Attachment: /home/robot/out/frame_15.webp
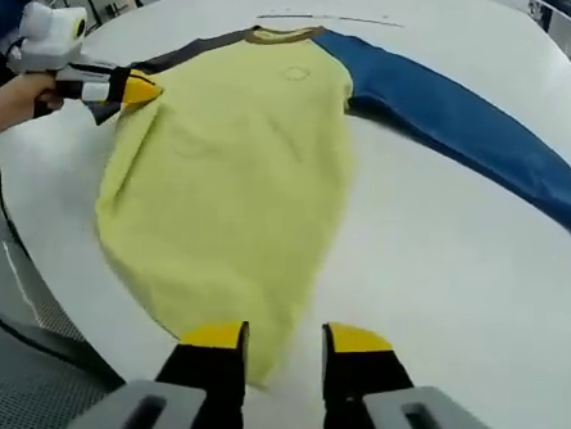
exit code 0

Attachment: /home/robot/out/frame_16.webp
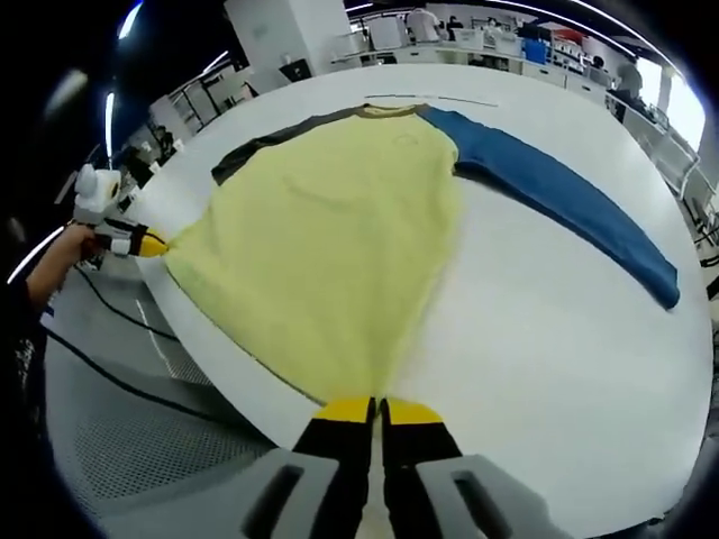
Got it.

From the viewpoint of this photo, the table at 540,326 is 0.128 meters away.
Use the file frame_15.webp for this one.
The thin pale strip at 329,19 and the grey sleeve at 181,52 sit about 0.273 meters from each other.
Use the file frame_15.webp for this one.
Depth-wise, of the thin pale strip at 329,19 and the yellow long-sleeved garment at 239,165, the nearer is the yellow long-sleeved garment.
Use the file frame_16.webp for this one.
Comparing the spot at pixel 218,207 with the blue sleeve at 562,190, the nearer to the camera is the blue sleeve at 562,190.
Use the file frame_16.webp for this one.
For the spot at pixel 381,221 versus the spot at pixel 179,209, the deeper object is the spot at pixel 179,209.
